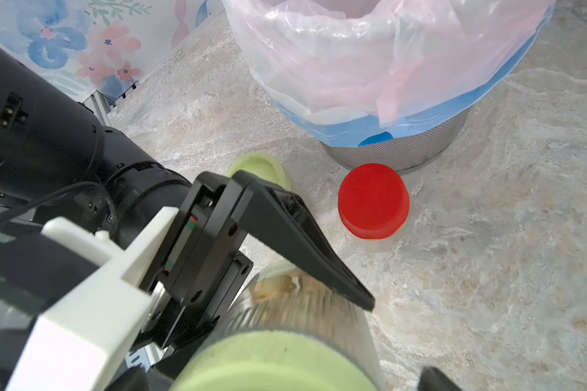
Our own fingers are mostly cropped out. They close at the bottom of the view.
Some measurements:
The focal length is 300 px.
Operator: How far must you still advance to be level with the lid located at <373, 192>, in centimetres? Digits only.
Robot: 21.5
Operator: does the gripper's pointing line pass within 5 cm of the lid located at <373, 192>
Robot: no
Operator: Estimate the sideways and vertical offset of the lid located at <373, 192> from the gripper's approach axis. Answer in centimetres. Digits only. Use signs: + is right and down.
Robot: 8.3, 3.1
